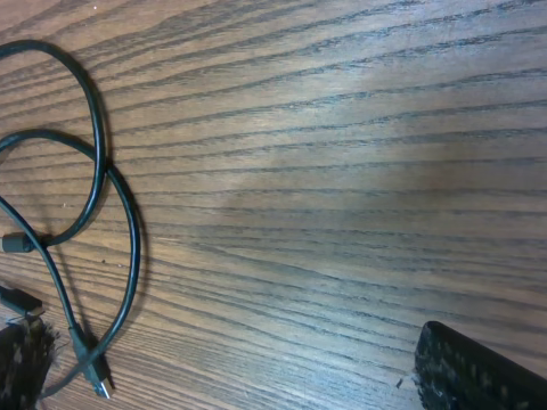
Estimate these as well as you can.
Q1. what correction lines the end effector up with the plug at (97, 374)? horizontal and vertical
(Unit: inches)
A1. left by 3.3 and down by 4.4

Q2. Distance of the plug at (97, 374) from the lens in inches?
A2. 8.6

